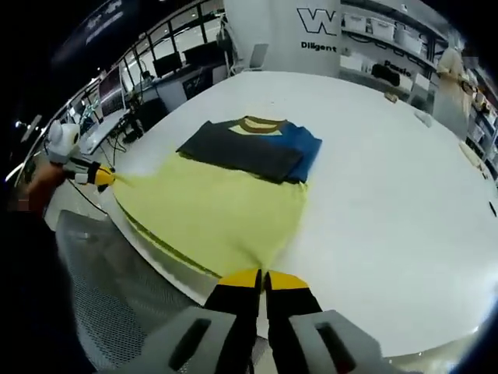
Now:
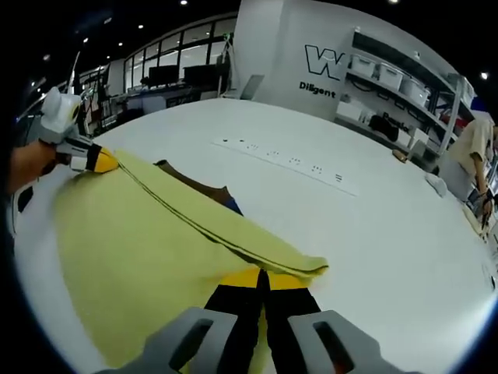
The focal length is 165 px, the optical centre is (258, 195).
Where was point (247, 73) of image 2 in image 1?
[250, 43]
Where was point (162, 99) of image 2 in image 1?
[178, 84]
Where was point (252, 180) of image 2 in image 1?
[297, 119]
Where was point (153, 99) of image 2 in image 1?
[168, 86]
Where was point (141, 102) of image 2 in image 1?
[156, 92]
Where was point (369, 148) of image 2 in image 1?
[364, 95]
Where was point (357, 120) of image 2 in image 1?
[360, 70]
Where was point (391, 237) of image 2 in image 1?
[367, 136]
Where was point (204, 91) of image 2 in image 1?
[214, 67]
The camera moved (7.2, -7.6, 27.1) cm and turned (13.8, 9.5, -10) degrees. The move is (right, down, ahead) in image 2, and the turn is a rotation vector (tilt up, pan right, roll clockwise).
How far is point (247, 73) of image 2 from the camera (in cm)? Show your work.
In image 1: (250, 43)
Lens distortion: too large to triangulate
Depth by eye ≈ 184.0 cm
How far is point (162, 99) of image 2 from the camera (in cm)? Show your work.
In image 1: (178, 84)
Lens distortion: too large to triangulate
Depth by eye ≈ 148.8 cm
